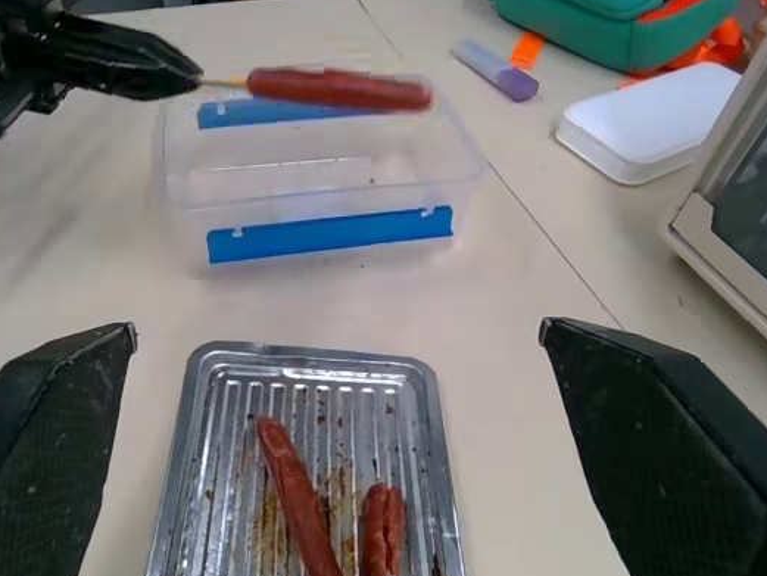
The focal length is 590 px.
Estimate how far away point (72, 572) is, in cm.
7.4
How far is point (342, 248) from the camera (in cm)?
34.6
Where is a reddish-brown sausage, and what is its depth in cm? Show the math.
Position in the image: (384, 511)
Edge pixels: (361, 563), (399, 565)
Size in pixels = √((399 - 361)² + (565 - 563)²) = 38 px
Real size ≈ 1.6 cm
Depth = focal length × real size / size in pixels = 590 × 1.6 / 38 = 24.8 cm
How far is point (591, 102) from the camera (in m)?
0.49
